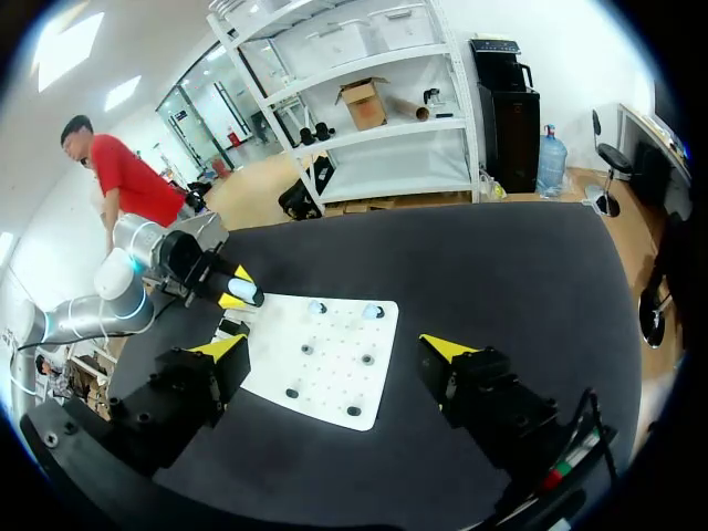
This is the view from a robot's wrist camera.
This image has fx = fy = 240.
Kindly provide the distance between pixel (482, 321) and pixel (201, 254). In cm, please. It's about 42.2 centimeters.
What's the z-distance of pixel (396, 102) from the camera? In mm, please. It's 1199 millimeters away.
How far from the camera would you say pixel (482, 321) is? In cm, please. Approximately 22.4 centimeters.
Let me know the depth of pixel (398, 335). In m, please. Around 0.257 meters.
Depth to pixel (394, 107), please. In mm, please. It's 1268 millimeters away.
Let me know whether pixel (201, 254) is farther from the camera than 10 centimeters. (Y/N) Y
